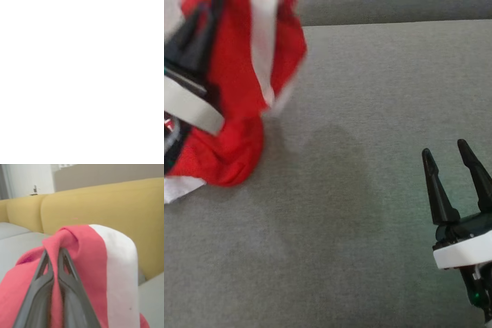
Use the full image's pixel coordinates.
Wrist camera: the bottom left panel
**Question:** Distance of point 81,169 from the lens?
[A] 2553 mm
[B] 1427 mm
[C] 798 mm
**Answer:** [B] 1427 mm

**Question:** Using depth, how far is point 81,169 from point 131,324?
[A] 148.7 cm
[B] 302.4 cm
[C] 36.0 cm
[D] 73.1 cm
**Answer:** [A] 148.7 cm

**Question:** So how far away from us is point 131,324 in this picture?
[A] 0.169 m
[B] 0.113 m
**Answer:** [B] 0.113 m

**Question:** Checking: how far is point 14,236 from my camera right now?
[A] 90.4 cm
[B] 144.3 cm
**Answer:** [B] 144.3 cm

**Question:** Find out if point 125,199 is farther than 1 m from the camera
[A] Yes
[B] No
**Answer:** [B] No

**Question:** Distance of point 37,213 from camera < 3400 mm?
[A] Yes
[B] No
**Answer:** [A] Yes

